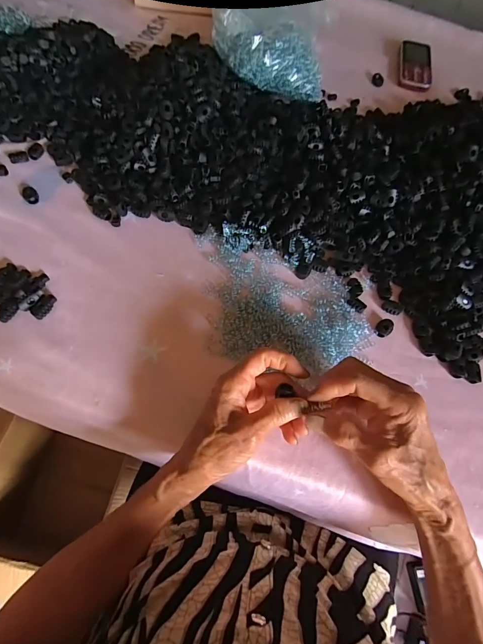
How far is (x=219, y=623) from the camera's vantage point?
26.8 cm

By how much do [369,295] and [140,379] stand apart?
0.911ft

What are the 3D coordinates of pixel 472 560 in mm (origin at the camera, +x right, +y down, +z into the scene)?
(176, 182, 260)

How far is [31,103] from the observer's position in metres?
0.472

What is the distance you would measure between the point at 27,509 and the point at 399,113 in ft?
3.265

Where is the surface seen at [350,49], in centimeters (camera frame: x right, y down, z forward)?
(19.9, -49.9, 63.4)

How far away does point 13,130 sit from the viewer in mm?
476

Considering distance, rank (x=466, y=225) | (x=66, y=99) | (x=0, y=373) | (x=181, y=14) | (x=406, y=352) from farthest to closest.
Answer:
1. (x=181, y=14)
2. (x=66, y=99)
3. (x=466, y=225)
4. (x=406, y=352)
5. (x=0, y=373)

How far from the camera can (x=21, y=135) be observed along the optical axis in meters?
0.478

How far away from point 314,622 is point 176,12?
3.056 feet

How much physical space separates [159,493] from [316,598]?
18.2 centimetres

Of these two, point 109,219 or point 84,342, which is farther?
point 109,219

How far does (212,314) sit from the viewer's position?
1.243 ft

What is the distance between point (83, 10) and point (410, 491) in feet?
2.924

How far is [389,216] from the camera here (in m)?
0.417

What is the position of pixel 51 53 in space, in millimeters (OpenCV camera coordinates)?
(-271, -383, 491)

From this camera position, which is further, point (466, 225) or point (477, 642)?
point (466, 225)

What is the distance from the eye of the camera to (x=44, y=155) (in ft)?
1.528

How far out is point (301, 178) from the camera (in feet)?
1.459

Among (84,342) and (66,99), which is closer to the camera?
(84,342)

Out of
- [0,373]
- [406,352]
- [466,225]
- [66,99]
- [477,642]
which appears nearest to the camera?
[477,642]

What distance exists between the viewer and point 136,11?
0.646m

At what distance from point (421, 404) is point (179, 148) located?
0.401 meters
